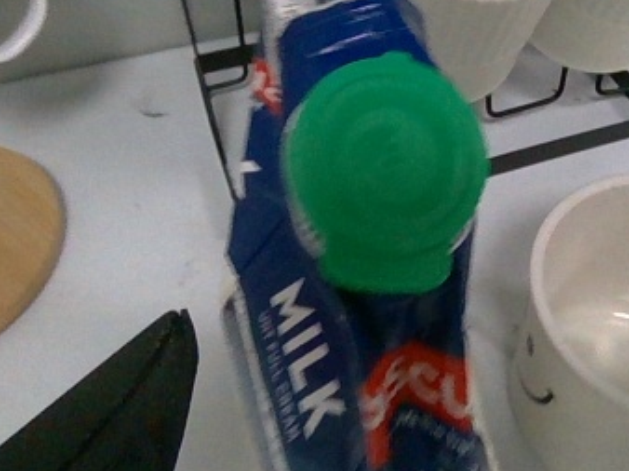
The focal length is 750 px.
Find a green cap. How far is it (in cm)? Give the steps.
Location: (386, 151)
Opposite edges: (346, 65), (434, 285)
Size in pixels = sqrt((434 - 346)^2 + (285 - 65)^2) = 237 px
Physical size ≈ 3.4 cm
Depth = focal length * physical size / size in pixels = 750 * 3.4 / 237 = 10.8 cm
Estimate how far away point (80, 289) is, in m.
0.32
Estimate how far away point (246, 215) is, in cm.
19.7
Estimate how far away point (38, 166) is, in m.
0.35
